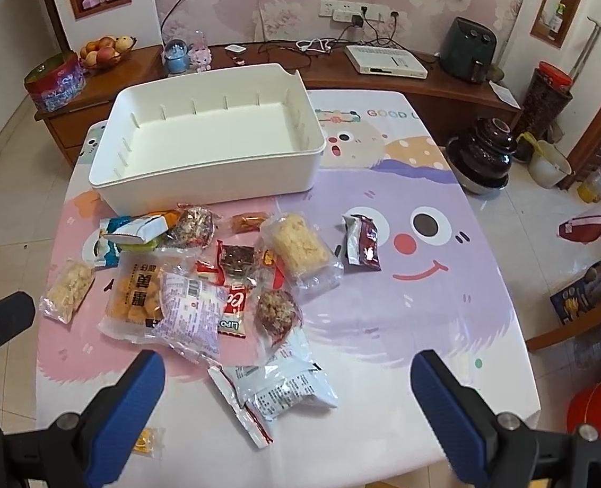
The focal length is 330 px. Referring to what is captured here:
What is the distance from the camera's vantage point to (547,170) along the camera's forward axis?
139.6cm

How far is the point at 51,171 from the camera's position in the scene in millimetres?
1356

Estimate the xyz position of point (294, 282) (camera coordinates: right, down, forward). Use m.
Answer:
(-0.006, 0.041, 0.346)

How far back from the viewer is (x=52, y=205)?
1235mm

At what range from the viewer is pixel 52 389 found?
11.31 inches

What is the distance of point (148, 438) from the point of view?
26.6cm

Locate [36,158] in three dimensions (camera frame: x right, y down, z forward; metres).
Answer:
(-1.567, -0.547, 1.420)

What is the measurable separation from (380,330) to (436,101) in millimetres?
1280

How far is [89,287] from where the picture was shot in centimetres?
36.3

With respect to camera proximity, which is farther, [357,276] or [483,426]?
[357,276]

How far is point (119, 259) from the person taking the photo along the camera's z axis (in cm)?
37.5

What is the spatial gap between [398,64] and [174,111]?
3.600ft

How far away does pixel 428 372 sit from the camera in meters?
0.095

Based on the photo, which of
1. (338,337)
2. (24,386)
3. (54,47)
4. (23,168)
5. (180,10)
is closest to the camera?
(338,337)

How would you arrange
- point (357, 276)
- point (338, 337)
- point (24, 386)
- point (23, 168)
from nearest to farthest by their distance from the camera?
point (338, 337)
point (357, 276)
point (24, 386)
point (23, 168)

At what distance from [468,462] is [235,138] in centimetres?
52.9

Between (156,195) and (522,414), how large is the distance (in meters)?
0.553

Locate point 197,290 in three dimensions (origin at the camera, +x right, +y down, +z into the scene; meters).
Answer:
(-0.104, 0.046, 0.314)

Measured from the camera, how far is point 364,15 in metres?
1.244

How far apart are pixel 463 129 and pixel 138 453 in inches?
67.93

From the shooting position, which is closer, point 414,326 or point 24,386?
point 414,326

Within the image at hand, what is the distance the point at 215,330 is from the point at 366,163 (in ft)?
1.124

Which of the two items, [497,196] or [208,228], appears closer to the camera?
[208,228]
